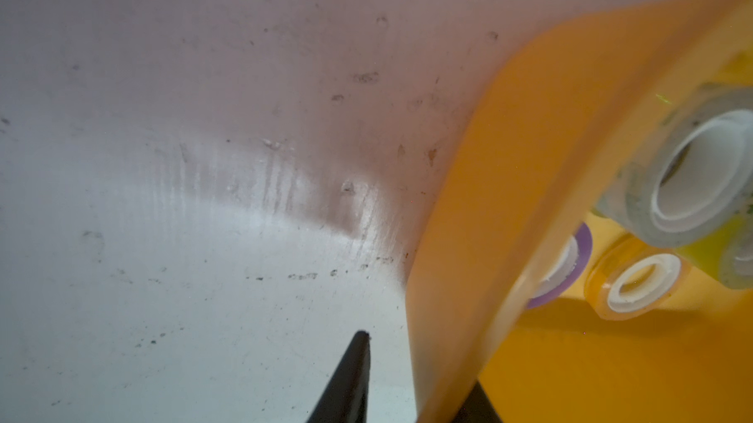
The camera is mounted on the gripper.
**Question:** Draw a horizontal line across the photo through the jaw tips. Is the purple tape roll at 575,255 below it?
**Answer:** no

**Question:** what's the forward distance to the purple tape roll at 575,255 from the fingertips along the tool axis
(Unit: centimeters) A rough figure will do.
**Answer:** 4

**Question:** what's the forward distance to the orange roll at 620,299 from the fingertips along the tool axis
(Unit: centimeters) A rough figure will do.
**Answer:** 5

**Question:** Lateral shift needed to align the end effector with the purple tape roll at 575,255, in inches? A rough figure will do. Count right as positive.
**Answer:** +3

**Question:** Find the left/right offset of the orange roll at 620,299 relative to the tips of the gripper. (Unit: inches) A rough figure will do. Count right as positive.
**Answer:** +5

